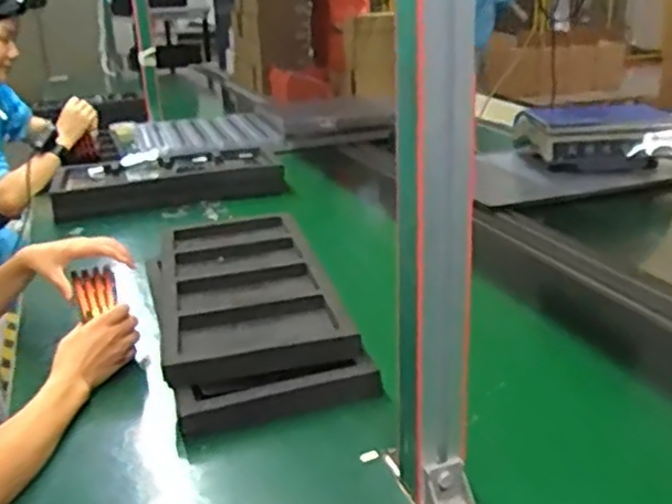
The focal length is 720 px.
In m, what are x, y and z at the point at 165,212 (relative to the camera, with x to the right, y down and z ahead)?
(-0.341, -0.078, 1.434)

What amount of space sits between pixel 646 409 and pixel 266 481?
956 millimetres

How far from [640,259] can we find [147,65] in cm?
150.0

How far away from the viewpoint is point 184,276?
1008 mm

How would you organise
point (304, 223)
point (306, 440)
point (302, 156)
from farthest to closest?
point (304, 223) > point (302, 156) > point (306, 440)

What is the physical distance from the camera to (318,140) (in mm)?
1966

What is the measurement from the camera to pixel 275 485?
65.4 centimetres

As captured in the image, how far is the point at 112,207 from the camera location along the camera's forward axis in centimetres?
146.5

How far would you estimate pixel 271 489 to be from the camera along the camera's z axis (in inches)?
25.59

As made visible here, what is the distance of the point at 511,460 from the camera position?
68.2 cm

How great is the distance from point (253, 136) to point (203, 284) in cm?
99.2

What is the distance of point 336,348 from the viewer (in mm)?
782

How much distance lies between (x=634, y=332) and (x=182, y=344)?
1266 mm

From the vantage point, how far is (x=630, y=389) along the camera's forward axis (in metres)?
1.416

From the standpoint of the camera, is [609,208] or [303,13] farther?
[303,13]

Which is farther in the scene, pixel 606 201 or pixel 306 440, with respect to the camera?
pixel 606 201

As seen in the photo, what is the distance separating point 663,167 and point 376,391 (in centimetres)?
110.5

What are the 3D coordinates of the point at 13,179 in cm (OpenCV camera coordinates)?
(-70.5, -15.8, 157.3)

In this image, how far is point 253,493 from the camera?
25.25 inches

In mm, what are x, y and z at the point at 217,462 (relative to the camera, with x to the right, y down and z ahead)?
(-115, 204, 696)

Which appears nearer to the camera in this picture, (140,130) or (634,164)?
(634,164)

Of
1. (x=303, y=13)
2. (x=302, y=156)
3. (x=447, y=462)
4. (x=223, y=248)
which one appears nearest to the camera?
(x=447, y=462)

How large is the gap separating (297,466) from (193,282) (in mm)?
391
